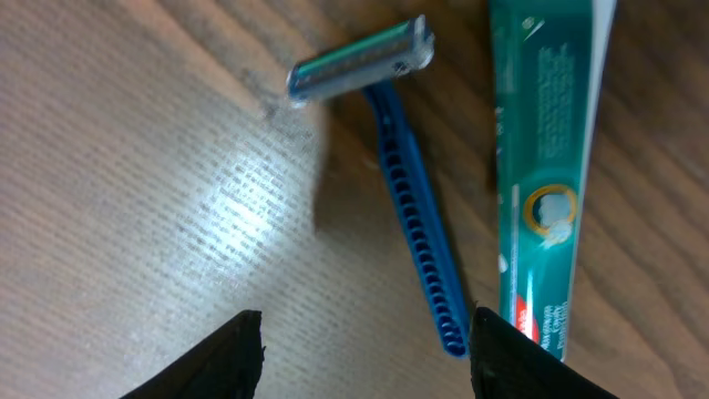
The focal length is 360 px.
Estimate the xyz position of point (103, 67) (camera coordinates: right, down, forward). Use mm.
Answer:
(-77, -40, 108)

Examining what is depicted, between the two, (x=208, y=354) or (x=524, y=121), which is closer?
(x=208, y=354)

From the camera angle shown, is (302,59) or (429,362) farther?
(429,362)

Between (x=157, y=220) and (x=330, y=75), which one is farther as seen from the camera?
(x=157, y=220)

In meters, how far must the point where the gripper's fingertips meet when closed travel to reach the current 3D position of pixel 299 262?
0.043

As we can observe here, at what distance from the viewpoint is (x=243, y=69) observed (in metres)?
0.108

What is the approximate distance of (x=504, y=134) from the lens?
10.4 centimetres

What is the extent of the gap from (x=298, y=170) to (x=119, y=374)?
12.3 centimetres

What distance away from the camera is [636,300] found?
13.6 cm

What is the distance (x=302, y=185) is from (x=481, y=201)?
0.199 ft

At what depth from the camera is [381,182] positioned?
12.0 centimetres

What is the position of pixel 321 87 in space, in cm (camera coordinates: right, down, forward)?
(-1.0, -3.0, 9.6)

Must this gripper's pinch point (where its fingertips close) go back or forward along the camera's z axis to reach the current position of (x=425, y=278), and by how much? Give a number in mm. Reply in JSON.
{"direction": "forward", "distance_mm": 28}

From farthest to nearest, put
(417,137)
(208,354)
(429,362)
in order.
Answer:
1. (429,362)
2. (417,137)
3. (208,354)

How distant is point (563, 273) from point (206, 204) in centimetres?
11.8

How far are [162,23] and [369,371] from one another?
14.6 cm

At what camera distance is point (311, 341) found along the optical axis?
0.145 m

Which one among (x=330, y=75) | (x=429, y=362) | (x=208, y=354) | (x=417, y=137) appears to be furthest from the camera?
(x=429, y=362)

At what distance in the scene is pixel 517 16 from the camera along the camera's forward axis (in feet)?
0.309

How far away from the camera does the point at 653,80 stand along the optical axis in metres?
0.107

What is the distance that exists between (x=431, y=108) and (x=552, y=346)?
0.287 feet

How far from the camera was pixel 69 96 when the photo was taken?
0.365 feet

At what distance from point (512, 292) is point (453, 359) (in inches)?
1.91

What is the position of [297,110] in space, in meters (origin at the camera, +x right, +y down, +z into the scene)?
(-0.019, -0.028, 0.112)

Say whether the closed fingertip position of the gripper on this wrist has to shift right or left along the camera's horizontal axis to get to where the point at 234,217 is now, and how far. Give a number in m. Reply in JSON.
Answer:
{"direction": "left", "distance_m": 0.042}

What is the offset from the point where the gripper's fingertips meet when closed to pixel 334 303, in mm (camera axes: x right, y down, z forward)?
(-8, 6, 43)

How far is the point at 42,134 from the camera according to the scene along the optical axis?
0.116 metres
